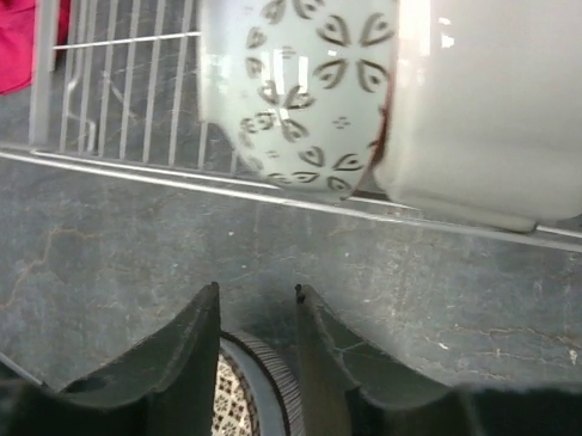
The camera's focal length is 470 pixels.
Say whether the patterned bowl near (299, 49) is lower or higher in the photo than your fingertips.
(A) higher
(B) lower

A

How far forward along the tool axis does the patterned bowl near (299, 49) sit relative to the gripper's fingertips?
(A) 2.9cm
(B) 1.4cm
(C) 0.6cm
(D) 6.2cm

D

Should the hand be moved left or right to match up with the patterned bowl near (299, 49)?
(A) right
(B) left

A

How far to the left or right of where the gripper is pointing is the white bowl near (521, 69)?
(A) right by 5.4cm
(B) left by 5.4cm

A

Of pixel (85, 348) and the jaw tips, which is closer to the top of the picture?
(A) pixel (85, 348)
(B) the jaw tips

B

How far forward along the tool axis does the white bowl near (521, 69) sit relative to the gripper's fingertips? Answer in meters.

0.006m

